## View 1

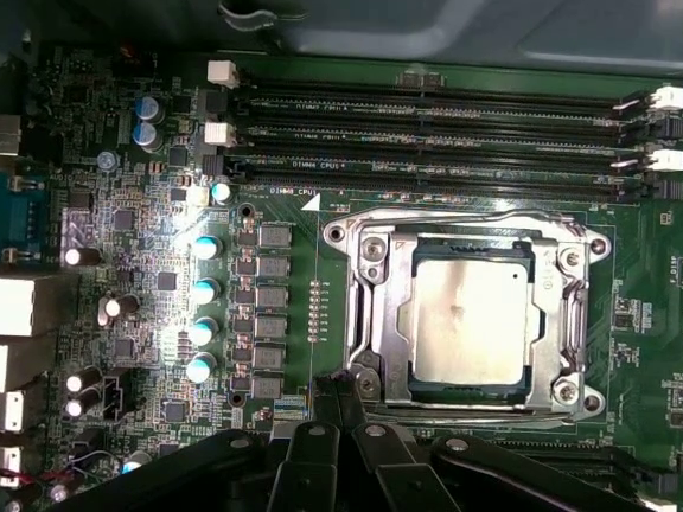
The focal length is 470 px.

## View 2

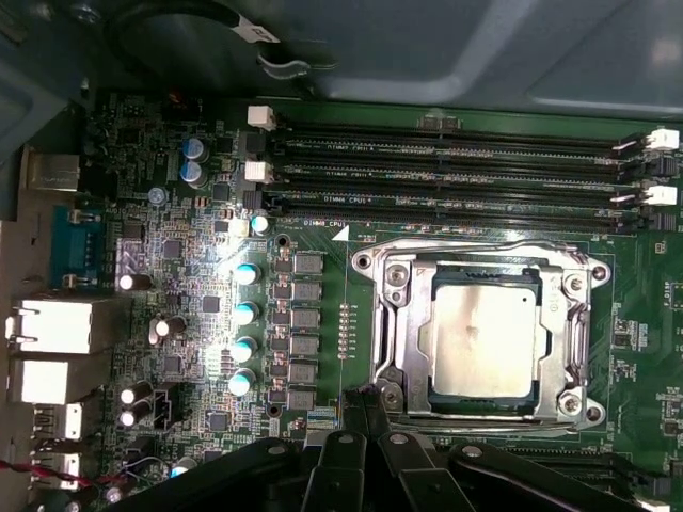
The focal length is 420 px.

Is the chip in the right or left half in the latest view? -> left
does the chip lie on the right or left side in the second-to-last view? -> left
